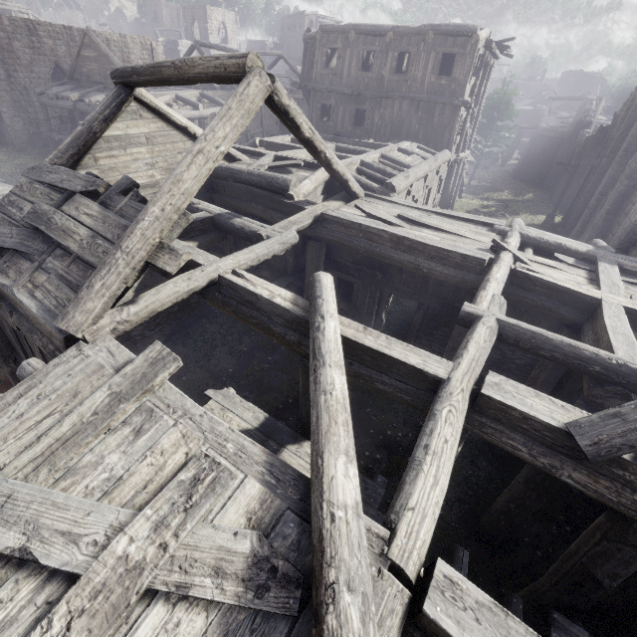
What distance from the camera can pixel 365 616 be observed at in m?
2.00

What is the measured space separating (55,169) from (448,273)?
8.70 meters

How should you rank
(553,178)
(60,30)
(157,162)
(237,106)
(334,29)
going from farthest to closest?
(553,178)
(60,30)
(334,29)
(157,162)
(237,106)

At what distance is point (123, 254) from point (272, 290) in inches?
89.0

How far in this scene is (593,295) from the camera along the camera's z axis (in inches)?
245

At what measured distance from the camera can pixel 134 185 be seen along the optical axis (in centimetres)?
606

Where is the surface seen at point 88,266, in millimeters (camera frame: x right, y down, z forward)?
(-3699, -839, 5113)

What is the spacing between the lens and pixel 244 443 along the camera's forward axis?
331 centimetres

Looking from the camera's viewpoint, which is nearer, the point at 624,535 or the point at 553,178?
the point at 624,535

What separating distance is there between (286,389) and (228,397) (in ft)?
11.0

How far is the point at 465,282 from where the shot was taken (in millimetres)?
7453

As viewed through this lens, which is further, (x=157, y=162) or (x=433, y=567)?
(x=157, y=162)

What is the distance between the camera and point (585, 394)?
4973 millimetres

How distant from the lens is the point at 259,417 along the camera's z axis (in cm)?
703

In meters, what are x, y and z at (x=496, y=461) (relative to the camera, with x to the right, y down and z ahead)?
(5.19, 4.18, 9.31)

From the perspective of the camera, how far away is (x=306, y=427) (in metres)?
6.54

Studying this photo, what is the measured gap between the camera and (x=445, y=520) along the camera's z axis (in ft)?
26.3

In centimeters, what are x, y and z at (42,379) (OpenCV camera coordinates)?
(-336, 74, 387)

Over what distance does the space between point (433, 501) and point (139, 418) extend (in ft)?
10.2

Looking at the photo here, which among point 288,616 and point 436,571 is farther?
point 436,571

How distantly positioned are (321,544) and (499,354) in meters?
10.4

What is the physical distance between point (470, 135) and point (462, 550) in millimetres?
25801

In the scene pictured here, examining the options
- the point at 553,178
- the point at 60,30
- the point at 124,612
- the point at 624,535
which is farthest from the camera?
the point at 553,178
